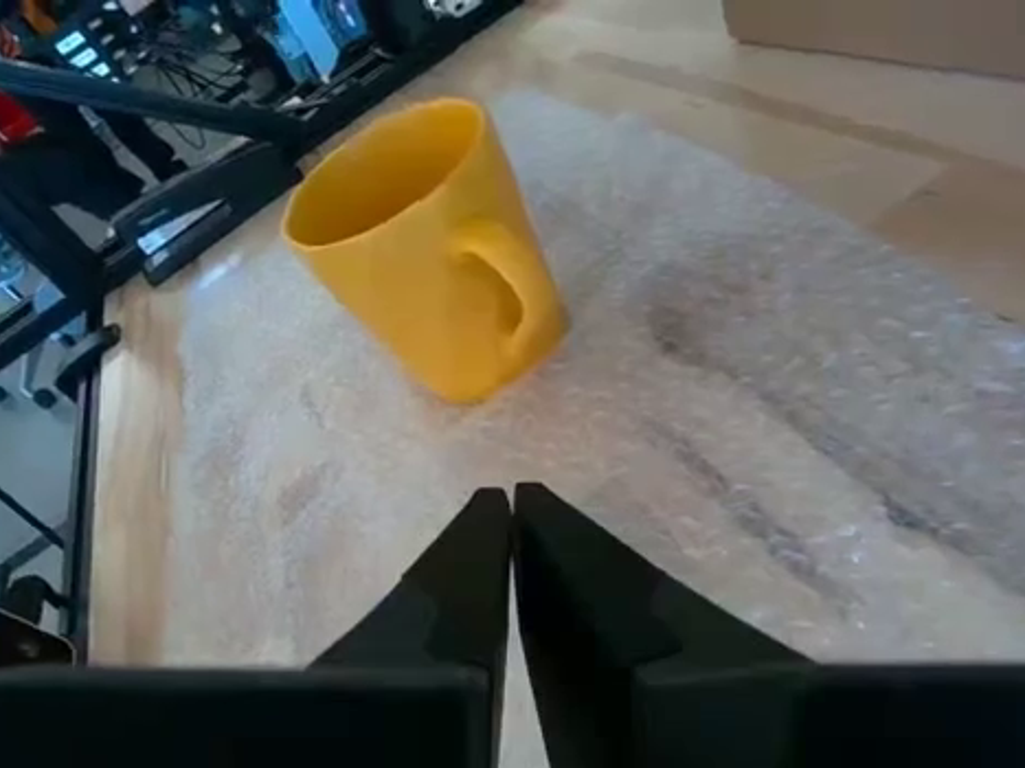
Want the bubble wrap at (861, 453) farther from the image centre? Push it from which side, right or left?
left

If the arm reached for the image centre instead of the bubble wrap at (861, 453), which way would it be off from the bubble wrap at (861, 453), right or left?
left

